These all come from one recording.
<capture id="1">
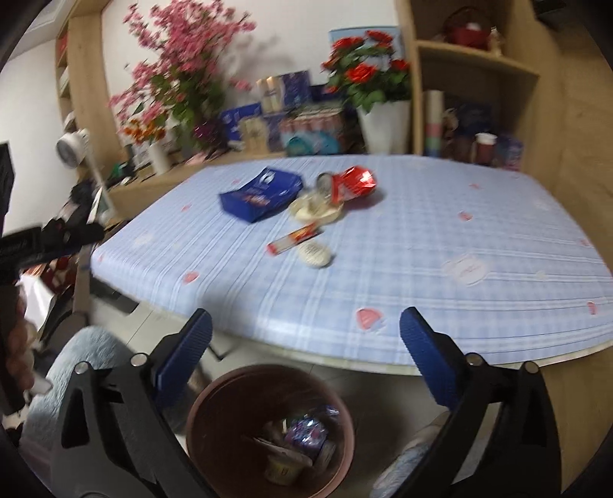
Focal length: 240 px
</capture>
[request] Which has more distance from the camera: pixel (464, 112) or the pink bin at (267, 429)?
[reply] Pixel (464, 112).
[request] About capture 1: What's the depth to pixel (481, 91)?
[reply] Roughly 59.3 centimeters.
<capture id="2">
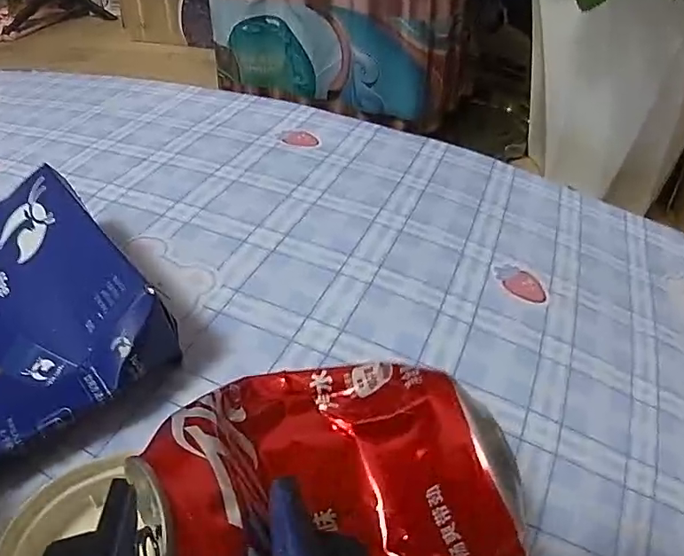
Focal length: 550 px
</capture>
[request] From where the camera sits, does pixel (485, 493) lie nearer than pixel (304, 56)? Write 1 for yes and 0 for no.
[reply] 1
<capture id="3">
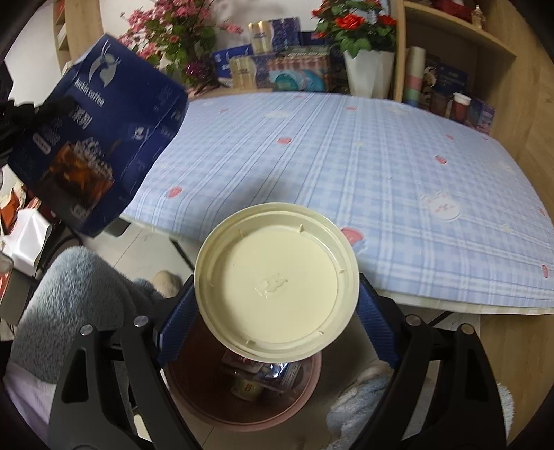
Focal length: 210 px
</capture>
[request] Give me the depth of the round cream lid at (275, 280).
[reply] Roughly 11.6 centimeters.
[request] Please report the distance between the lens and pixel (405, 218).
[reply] Roughly 21.6 centimeters.
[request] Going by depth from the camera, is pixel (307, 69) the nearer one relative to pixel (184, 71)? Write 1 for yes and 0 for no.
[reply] 1
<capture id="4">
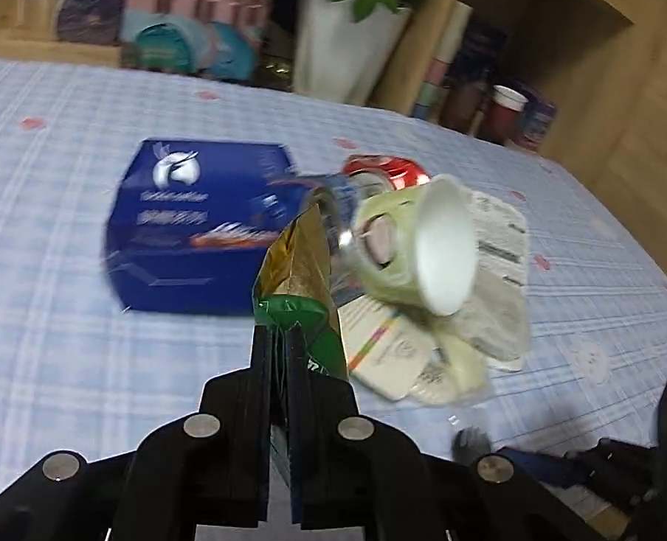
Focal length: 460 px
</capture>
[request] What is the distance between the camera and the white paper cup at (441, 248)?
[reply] Roughly 29.3 centimeters.
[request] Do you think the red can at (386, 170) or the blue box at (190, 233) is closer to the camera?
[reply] The blue box.
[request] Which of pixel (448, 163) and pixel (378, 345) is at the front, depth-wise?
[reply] Pixel (378, 345).
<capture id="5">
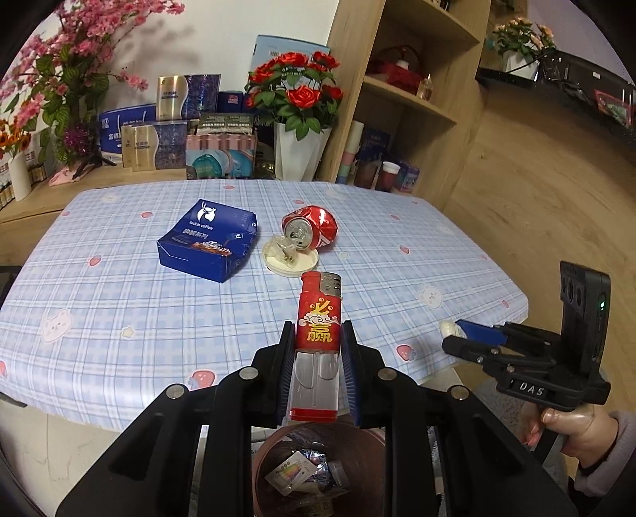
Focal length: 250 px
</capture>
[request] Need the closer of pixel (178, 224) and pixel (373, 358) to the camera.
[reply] Pixel (373, 358).
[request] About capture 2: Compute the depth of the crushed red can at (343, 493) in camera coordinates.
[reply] Roughly 12.8 centimeters.
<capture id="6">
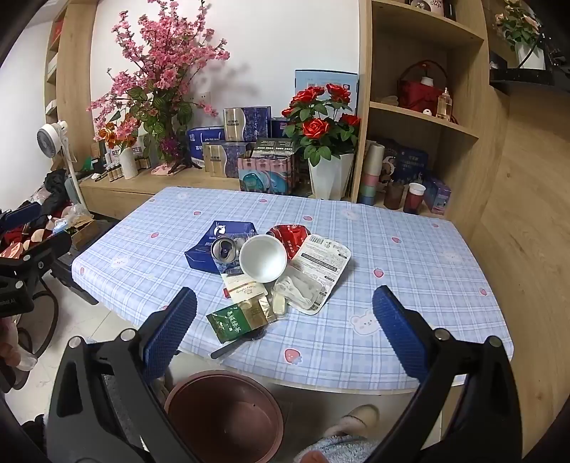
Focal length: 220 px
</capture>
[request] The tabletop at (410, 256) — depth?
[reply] Roughly 50.6 centimeters.
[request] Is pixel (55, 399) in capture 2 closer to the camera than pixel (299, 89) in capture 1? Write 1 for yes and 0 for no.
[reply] 1
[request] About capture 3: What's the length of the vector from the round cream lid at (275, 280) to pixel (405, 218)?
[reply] Roughly 18.4 centimeters.
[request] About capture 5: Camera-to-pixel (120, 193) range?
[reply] Roughly 45.6 centimeters.
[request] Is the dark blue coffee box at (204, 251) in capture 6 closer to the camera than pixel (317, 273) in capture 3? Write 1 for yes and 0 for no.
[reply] 0
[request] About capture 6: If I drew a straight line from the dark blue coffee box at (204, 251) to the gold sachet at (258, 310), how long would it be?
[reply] Roughly 20.0 centimeters.
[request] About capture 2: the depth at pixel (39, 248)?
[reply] Roughly 20.9 centimeters.
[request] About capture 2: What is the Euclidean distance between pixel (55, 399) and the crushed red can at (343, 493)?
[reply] Roughly 10.8 centimeters.
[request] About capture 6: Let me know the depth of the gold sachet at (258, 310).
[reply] Roughly 35.8 centimeters.
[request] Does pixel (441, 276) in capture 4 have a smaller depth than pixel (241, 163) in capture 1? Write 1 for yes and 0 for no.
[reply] 1
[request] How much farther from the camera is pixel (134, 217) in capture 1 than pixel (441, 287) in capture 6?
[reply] 88.8 centimeters.
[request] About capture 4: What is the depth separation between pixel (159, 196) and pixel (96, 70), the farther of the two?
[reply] Roughly 17.5 centimeters.
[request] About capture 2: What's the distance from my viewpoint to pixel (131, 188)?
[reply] Roughly 30.6 centimeters.
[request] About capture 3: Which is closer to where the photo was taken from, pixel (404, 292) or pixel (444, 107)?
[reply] Pixel (404, 292).
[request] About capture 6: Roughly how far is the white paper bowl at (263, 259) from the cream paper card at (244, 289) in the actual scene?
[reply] Roughly 6.8 centimeters.
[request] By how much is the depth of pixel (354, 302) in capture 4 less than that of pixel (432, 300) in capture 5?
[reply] 11.3 centimeters.
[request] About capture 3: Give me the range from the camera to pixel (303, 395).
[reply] Roughly 22.3 centimeters.
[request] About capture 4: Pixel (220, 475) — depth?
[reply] Roughly 7.3 centimeters.
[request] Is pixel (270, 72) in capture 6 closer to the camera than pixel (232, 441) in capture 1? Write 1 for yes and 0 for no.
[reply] 0
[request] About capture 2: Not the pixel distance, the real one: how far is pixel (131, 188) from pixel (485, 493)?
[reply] Roughly 26.4 centimeters.
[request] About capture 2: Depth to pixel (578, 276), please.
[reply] Roughly 29.1 centimeters.
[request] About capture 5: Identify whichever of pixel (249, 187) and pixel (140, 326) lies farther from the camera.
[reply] Pixel (249, 187).
